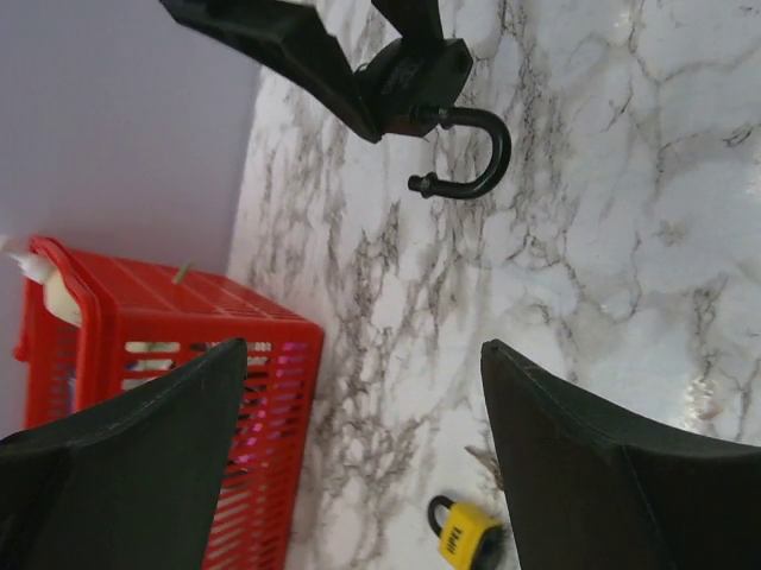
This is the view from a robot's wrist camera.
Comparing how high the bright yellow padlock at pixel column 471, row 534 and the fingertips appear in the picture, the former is lower.
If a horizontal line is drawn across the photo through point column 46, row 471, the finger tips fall above it.
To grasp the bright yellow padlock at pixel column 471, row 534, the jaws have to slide right.
